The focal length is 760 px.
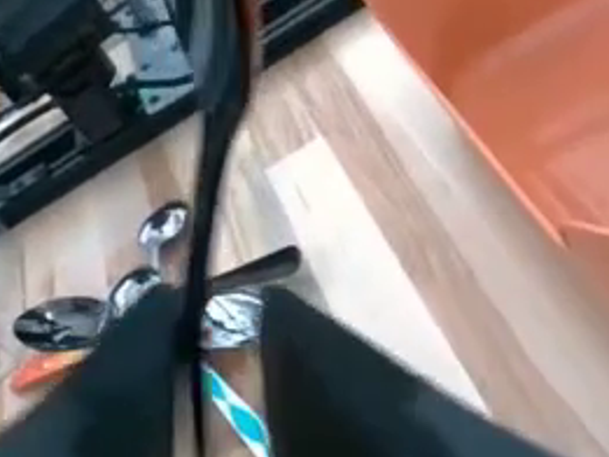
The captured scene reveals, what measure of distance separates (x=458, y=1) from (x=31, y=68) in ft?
0.945

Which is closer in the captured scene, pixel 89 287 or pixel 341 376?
pixel 341 376

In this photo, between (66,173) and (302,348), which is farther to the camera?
(66,173)

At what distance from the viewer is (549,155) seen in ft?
1.384

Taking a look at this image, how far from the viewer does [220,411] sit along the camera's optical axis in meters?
0.403

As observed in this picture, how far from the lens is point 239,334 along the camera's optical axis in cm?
42.6

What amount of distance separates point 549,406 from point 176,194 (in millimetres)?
290

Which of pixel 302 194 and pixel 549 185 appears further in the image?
pixel 302 194

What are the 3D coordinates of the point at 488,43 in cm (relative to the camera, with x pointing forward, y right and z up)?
(47.3, 10.5, 11.0)

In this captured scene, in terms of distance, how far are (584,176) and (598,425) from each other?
12.8 cm

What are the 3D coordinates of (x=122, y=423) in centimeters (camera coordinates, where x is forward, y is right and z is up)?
(6.5, -1.6, -1.7)

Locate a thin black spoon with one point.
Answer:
(197, 24)

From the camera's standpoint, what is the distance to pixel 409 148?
1.543 feet

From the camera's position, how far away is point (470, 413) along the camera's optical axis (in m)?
0.074

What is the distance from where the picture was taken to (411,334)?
390 mm

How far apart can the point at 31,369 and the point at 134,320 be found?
425mm

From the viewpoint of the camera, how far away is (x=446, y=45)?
0.460 m

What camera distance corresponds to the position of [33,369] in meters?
0.474
